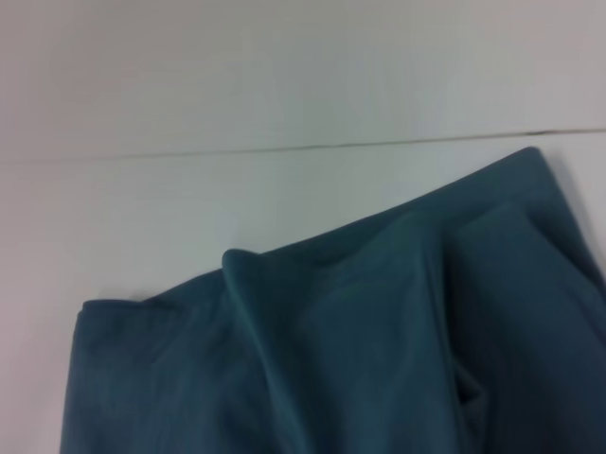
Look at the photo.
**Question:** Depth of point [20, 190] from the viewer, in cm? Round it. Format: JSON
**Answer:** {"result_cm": 48}

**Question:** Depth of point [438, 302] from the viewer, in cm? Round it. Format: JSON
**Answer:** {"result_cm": 27}

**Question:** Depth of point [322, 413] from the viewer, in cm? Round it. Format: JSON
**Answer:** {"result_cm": 27}

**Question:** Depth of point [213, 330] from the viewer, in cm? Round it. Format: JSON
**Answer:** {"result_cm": 32}

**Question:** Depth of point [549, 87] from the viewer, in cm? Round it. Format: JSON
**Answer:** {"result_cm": 31}

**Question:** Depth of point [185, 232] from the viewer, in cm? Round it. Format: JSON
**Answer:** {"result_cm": 37}

